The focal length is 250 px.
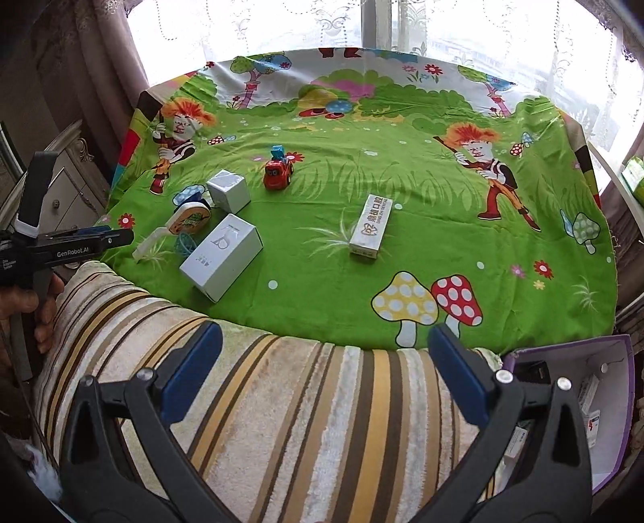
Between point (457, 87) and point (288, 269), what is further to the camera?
point (457, 87)

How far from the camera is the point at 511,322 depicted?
0.630 ft

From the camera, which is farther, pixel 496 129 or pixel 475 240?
pixel 496 129

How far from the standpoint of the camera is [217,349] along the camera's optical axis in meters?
0.100

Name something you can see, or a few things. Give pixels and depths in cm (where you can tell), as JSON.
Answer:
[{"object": "striped cushion", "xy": [301, 402], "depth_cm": 11.8}, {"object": "purple-rimmed white bin", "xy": [604, 402]}, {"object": "tall white box", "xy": [221, 255], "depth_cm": 22.3}]

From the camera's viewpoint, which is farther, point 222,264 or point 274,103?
point 274,103

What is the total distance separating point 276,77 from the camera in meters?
0.476

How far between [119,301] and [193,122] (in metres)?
0.405

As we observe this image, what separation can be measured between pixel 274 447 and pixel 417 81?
2.099 feet

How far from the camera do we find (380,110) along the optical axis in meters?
0.447

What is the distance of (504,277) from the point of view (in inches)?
8.80

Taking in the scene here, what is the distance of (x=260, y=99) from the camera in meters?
0.483

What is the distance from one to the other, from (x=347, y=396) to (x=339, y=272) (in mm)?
137

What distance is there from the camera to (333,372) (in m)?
0.142

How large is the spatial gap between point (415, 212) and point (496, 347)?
0.183 meters

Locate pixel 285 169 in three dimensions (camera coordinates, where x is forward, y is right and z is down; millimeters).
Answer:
(322, -54, -109)

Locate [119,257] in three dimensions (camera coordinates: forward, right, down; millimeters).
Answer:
(255, -287, 10)

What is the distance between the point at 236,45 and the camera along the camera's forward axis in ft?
1.586
